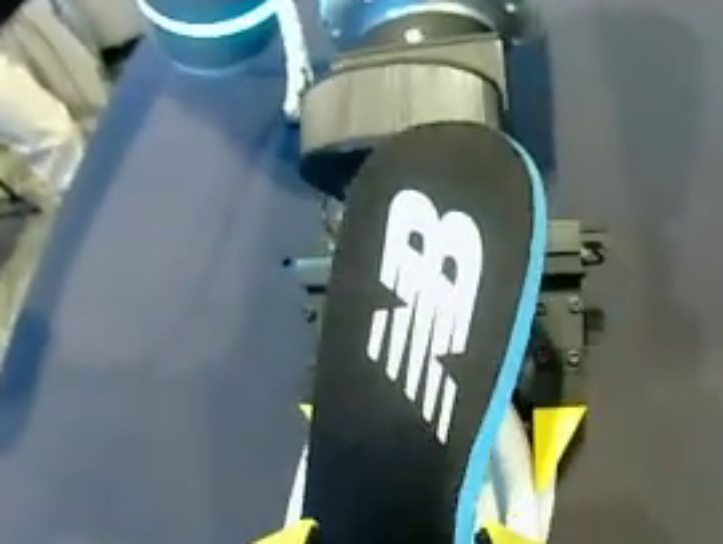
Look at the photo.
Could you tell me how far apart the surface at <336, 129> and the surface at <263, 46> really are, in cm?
21.1 cm
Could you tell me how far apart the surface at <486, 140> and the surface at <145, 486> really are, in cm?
29.1 cm
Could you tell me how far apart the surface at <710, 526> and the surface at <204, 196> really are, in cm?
39.0 cm
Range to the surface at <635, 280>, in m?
0.264 m
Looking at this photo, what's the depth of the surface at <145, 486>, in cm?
31.1 cm
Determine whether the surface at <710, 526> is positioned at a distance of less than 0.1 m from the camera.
Nope
